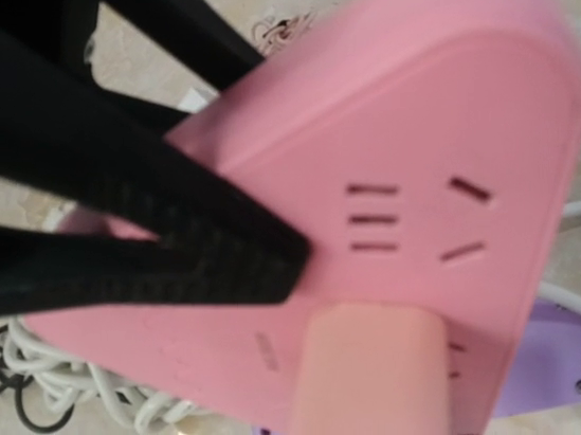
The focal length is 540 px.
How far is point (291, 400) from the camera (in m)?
0.127
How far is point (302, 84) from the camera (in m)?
0.077
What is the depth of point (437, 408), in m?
0.082
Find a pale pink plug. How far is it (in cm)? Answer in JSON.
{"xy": [371, 372], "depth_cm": 8.4}
